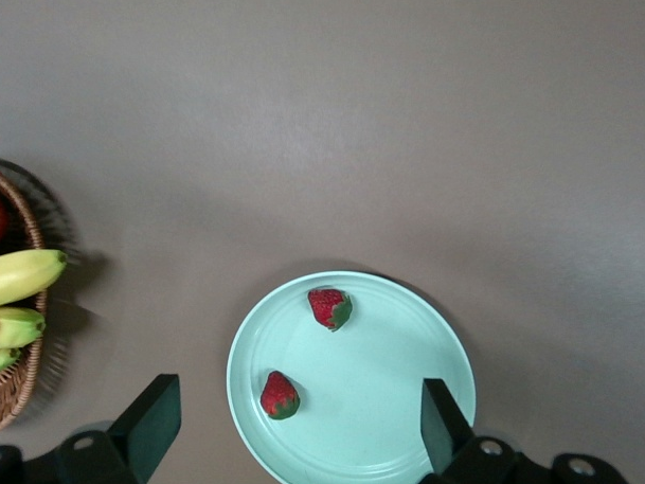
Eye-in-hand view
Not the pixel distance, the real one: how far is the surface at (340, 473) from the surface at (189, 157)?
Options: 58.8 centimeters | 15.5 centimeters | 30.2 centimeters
30.2 centimeters
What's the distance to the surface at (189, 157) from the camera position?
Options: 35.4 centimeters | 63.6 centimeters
35.4 centimeters
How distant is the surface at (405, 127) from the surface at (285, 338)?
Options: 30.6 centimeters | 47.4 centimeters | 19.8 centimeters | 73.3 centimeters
19.8 centimeters
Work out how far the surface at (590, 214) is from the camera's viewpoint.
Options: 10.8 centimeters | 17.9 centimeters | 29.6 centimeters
29.6 centimeters
